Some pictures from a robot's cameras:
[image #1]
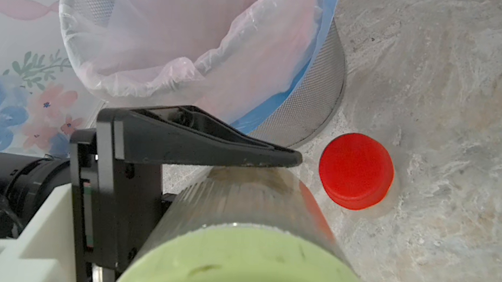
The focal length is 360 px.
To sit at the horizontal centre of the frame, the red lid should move left.
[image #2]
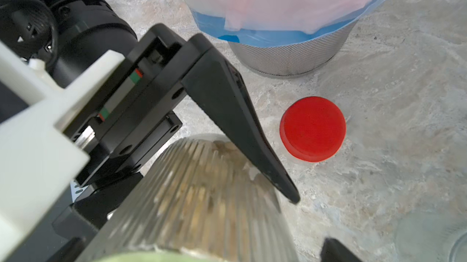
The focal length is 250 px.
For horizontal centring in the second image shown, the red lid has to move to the left.
